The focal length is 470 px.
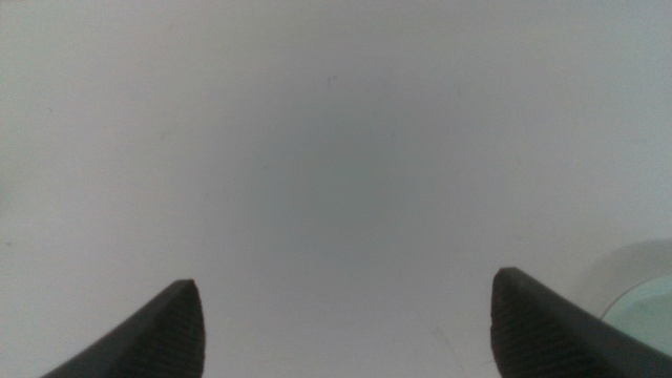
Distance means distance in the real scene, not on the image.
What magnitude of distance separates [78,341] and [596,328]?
375mm

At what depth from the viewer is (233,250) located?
384 millimetres

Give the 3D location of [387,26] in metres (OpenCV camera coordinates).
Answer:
(0.046, -0.161, 0.464)

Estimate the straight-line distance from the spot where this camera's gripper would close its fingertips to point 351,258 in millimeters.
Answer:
266

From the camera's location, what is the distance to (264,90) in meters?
0.436

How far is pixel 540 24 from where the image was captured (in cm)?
46.8

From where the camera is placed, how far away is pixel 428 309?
371 millimetres

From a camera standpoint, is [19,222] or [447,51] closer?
[19,222]

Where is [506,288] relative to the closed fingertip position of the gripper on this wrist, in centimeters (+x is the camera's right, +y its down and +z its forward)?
(3.4, -0.6, -1.0)

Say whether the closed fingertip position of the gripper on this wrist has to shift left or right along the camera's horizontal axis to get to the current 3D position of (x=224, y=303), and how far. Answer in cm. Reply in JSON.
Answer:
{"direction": "left", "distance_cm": 9.4}

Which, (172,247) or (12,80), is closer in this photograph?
(172,247)

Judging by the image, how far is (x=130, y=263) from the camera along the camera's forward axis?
0.379 meters

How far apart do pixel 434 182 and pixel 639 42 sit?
258mm

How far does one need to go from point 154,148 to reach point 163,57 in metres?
0.094

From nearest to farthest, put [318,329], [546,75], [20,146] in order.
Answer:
[318,329], [20,146], [546,75]

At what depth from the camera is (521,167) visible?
1.362 feet

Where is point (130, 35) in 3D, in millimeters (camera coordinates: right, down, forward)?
(-200, -148, 453)

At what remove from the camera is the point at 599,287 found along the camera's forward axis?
0.379 metres

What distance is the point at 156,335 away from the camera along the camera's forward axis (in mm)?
92

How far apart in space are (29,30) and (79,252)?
232 mm

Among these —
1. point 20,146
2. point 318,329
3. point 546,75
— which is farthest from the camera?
point 546,75

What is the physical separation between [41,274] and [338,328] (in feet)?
0.777

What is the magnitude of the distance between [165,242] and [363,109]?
8.07 inches

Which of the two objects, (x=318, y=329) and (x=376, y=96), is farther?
(x=376, y=96)

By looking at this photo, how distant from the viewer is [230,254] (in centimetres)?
38.3

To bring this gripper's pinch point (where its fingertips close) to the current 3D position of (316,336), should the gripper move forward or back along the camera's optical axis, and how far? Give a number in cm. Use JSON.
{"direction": "forward", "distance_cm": 24.2}

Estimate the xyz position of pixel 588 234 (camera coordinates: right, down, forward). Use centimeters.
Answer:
(20.4, 3.6, 39.5)
